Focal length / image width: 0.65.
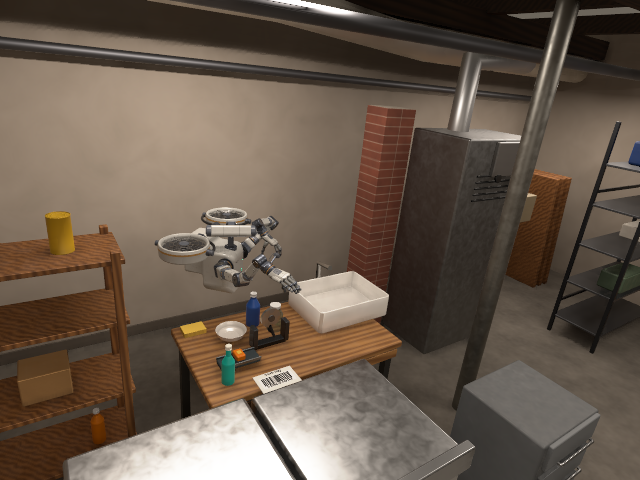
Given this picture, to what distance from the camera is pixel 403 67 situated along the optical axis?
14.203 feet

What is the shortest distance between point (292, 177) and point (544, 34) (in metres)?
3.04

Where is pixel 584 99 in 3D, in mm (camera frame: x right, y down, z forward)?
(3395, -1803, 5431)

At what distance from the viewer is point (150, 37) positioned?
118.81 inches

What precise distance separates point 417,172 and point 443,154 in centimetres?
31.5

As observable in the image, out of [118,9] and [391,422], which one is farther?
[118,9]

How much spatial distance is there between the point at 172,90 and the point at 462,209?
2.44 meters

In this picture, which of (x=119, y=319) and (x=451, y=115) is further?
(x=451, y=115)

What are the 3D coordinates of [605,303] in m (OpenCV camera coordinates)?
(3.207, 0.713, 4.753)

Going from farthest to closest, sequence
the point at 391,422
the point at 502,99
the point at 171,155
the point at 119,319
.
the point at 502,99 → the point at 171,155 → the point at 119,319 → the point at 391,422

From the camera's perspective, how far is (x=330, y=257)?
15.450 feet

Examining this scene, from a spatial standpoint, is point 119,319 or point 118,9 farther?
point 118,9

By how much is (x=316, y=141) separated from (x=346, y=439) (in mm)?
2915

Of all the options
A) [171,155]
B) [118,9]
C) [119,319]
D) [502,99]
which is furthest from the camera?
[502,99]

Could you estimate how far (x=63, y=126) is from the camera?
292.3 centimetres

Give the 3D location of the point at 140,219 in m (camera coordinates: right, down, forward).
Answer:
(-1.455, -0.166, 3.431)

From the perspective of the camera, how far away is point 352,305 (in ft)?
8.79

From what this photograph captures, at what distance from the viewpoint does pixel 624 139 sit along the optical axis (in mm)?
5118

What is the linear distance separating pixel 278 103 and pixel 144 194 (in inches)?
54.22

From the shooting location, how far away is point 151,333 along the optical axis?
379.6 cm

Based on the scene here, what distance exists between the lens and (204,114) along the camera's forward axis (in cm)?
341.3

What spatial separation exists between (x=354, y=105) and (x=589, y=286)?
2.92 m

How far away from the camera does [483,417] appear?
7.626ft
